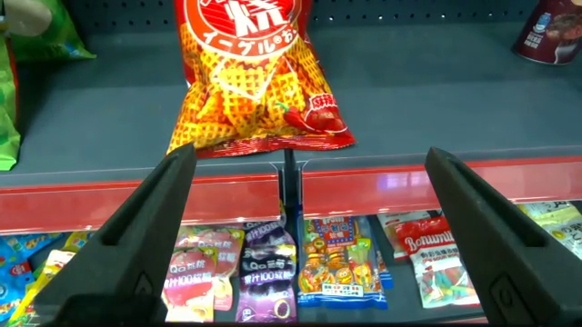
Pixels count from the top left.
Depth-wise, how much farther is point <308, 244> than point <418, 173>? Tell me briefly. It's 13 inches farther away.
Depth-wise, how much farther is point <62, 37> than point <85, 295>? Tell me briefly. It's 11 inches farther away.
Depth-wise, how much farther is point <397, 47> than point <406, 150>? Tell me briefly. It's 6 inches farther away.
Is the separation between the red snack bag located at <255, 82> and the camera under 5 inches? no
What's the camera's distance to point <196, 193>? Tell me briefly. 9 inches, roughly.
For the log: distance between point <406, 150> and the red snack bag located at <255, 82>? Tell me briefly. They're about 5 inches apart.
